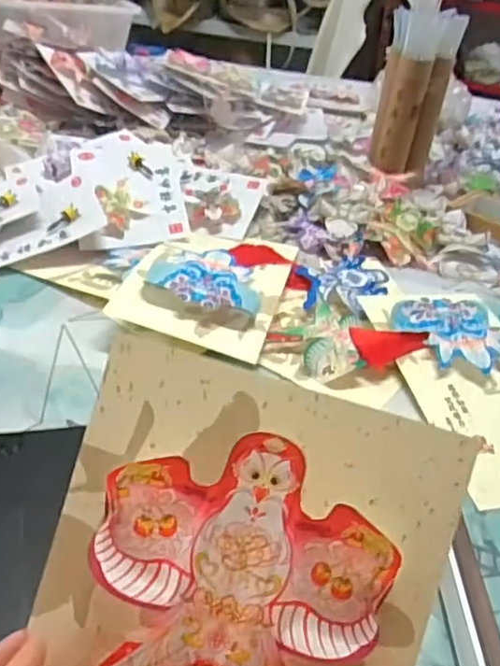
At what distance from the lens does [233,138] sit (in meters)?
1.294

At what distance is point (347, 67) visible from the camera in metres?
2.404

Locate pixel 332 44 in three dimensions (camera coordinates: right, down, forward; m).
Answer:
(0.307, -1.079, 2.391)

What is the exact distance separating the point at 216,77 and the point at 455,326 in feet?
2.790

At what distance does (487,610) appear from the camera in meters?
0.434

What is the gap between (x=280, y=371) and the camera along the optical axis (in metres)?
0.708

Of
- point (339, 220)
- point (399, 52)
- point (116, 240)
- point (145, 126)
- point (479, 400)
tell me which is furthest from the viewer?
point (145, 126)

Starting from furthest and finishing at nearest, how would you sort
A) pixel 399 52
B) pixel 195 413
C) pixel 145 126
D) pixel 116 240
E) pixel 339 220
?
pixel 145 126, pixel 399 52, pixel 339 220, pixel 116 240, pixel 195 413

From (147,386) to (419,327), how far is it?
514mm

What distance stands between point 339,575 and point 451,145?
1306 mm

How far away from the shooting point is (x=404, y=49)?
1.109 m

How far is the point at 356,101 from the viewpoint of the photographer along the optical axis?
165.9 centimetres

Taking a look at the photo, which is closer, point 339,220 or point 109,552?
point 109,552

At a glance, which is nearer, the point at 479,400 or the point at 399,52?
the point at 479,400

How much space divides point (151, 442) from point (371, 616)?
12.3cm

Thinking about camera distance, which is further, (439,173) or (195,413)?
(439,173)

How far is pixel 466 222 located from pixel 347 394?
49.9 cm

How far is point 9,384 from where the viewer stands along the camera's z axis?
0.645 metres

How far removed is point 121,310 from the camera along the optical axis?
27.84 inches

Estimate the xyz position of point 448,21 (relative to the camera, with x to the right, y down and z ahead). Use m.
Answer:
(0.334, -0.525, 1.079)

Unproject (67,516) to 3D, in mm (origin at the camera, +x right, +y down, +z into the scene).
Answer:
(-84, 85, 295)

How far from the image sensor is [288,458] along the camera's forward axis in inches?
10.44

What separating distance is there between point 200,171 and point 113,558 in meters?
0.858
